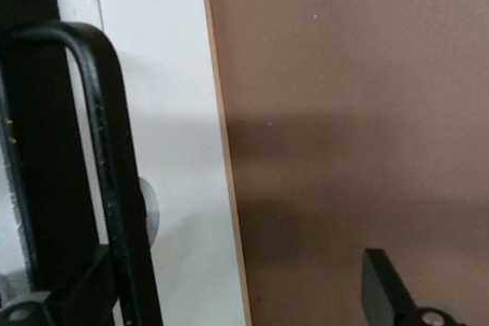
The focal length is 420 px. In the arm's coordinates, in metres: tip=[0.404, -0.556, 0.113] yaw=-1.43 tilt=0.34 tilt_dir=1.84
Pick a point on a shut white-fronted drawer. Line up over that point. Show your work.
Shut white-fronted drawer: at (161, 173)
Spot straight below the gripper: (313, 183)
Gap right in the picture ≈ -0.063 m
Gap up in the picture ≈ 0.024 m
Picture right, in the arm's axes = (cos(yaw), sin(yaw)) = (cos(-1.43), sin(-1.43)) = (0.140, -0.990)
Picture up, in the arm's axes = (-sin(yaw), cos(yaw)) = (0.990, 0.140)
Move = gap right × picture right + gap up × picture up = -0.063 × (0.140, -0.990) + 0.024 × (0.990, 0.140) = (0.015, 0.066) m
Target = tip + move = (0.404, -0.556) + (0.015, 0.066) = (0.419, -0.490) m
Distance to move = √(0.015² + 0.066²) = 0.068 m
Lined up before the move (within 0.02 m)? 0.068 ≥ 0.02, so no
